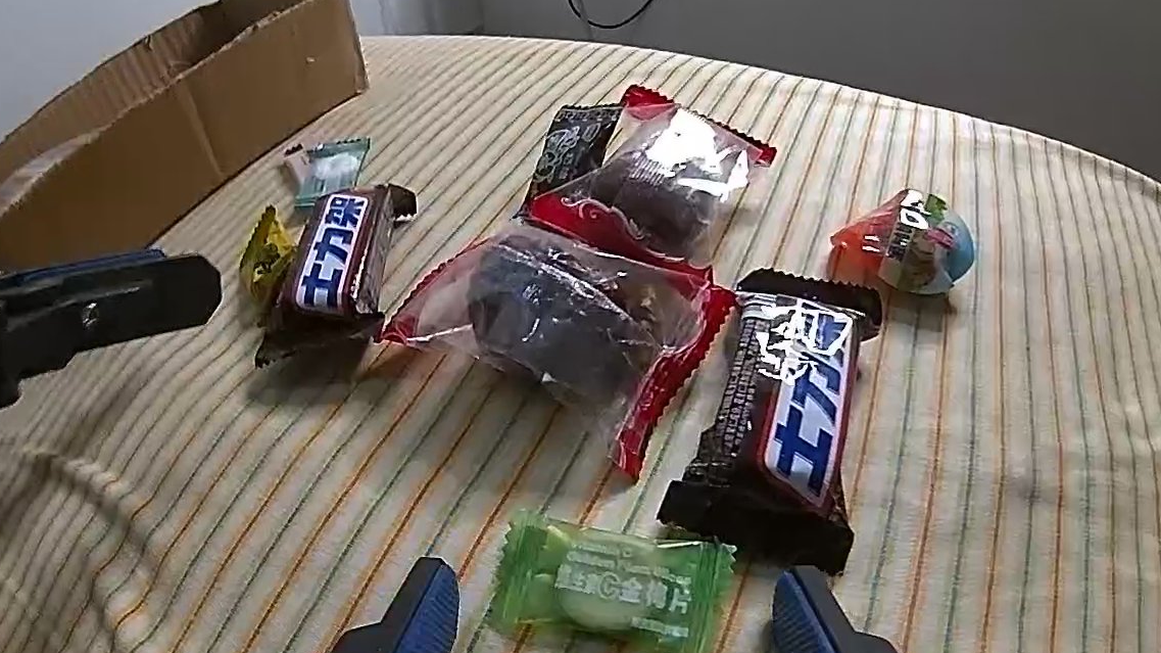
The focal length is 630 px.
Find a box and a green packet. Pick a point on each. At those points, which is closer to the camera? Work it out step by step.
Box: pixel (199, 97), depth ~ 20.3 cm
Green packet: pixel (654, 591), depth ~ 12.2 cm
Depths: 12.2 < 20.3
Closer: green packet
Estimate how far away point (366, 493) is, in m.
0.144
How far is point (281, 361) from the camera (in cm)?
17.2
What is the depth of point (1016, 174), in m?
0.212
